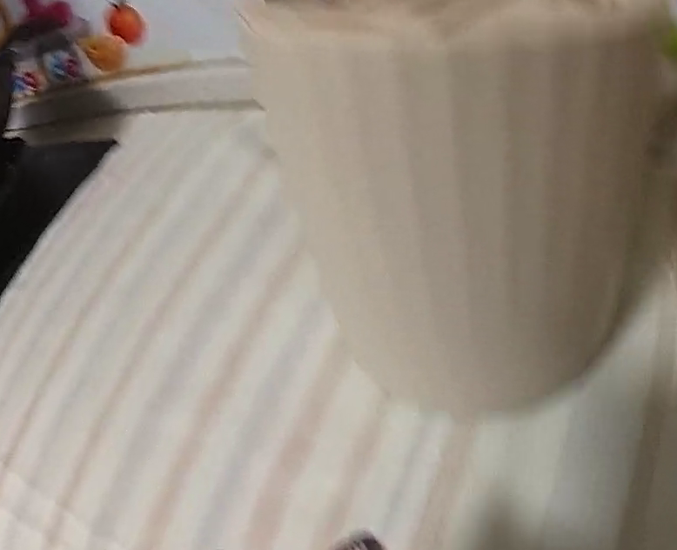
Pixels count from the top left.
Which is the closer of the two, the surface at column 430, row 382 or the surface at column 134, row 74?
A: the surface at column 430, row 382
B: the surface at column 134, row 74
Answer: A
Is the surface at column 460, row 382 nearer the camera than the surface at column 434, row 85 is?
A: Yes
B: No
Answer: B
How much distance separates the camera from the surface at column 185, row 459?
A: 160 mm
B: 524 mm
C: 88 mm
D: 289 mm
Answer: D
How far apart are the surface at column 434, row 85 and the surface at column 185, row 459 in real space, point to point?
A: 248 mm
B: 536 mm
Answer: A
